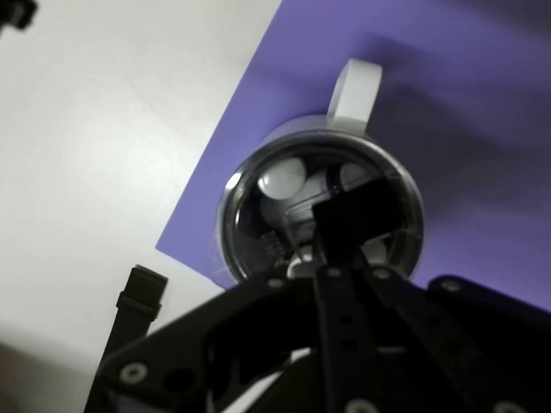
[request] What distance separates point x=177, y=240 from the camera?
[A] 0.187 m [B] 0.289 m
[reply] B
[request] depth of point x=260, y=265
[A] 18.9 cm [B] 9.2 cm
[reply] A
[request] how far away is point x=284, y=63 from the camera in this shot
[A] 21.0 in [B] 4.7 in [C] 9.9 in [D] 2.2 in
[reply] C
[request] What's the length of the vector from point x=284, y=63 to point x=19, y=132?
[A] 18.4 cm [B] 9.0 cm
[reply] A
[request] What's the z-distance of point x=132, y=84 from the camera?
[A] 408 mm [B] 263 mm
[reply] B
